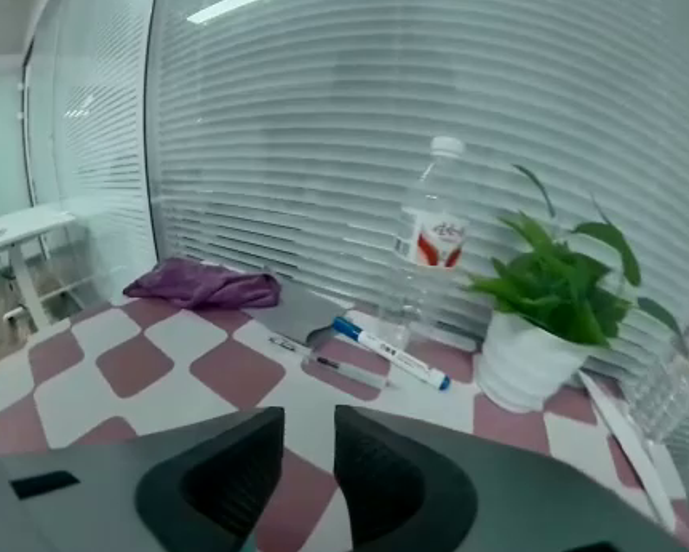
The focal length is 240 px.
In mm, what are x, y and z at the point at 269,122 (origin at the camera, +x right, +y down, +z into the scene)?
(-116, -251, 344)

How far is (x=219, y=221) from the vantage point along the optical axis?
0.44m

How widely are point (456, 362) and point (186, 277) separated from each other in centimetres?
38.9

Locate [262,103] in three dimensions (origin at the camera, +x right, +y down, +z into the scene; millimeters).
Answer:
(-125, -285, 335)

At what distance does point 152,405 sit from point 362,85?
43.7 cm

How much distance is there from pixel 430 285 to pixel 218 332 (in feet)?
0.80

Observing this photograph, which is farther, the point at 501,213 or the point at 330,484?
the point at 501,213

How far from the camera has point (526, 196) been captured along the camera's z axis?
27.1cm

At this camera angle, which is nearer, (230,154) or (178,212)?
(230,154)

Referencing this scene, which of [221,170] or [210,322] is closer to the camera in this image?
[210,322]

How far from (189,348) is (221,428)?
0.20 metres

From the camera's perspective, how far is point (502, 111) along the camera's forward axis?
0.25m

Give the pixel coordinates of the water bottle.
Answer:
[435, 242]

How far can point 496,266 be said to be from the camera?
0.727 ft

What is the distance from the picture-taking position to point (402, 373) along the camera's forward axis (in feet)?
0.79

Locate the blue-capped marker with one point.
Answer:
(390, 354)

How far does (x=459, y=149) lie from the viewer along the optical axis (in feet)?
0.68

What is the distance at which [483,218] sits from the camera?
29.7 centimetres

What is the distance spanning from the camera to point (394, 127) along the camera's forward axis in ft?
0.97
